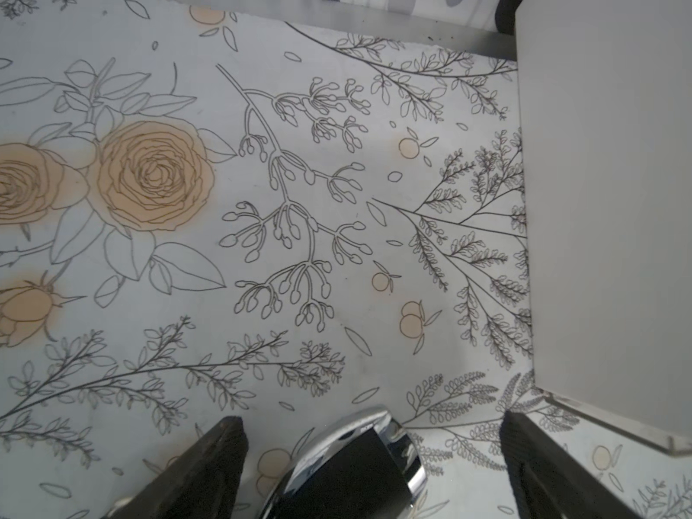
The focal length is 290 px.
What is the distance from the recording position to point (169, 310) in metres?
0.11

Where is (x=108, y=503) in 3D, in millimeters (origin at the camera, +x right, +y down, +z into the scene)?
(-73, 70, 96)

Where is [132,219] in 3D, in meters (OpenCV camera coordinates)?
(-0.074, -0.013, 0.109)

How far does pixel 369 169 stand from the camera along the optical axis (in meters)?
0.12

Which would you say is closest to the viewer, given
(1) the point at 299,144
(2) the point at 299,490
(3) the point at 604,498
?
(3) the point at 604,498

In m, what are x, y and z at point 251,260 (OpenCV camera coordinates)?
(-0.034, 0.000, 0.111)

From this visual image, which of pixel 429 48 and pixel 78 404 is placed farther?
pixel 429 48

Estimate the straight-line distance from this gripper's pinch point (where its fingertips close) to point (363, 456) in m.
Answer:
0.01

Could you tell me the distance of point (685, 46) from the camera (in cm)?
7.5

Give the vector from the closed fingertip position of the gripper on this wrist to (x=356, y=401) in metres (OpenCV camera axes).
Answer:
(-0.003, -0.002, 0.013)

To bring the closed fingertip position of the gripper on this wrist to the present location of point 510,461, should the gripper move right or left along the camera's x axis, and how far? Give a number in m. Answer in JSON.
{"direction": "right", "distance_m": 0.043}

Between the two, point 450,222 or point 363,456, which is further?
point 450,222

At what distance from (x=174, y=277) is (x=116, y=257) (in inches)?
0.77

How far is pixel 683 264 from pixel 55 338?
0.619 feet

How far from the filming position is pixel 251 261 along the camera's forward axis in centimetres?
11.1

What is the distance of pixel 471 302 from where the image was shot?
11.8 cm

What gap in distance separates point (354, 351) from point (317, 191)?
0.06 m

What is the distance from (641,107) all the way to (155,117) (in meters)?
0.17

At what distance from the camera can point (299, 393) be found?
106 millimetres

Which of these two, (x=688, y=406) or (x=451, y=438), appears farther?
(x=451, y=438)

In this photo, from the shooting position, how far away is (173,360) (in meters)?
0.10

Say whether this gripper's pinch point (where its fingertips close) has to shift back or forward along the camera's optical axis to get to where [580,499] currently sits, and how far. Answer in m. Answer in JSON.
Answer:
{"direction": "back", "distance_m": 0.038}

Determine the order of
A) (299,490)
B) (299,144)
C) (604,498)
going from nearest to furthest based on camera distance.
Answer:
(604,498), (299,490), (299,144)

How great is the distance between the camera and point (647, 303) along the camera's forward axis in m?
0.08

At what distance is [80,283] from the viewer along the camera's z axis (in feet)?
0.34

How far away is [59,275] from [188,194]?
0.05m

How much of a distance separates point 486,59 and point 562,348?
12.7 centimetres
